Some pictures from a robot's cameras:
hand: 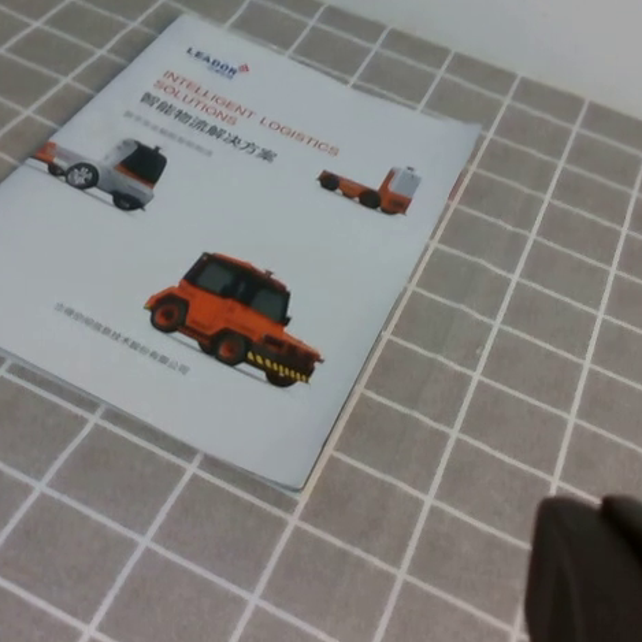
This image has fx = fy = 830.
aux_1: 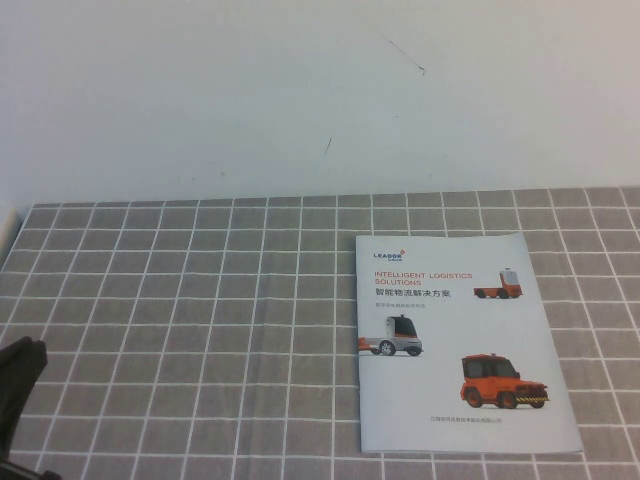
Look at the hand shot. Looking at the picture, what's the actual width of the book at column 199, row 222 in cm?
21.6 centimetres
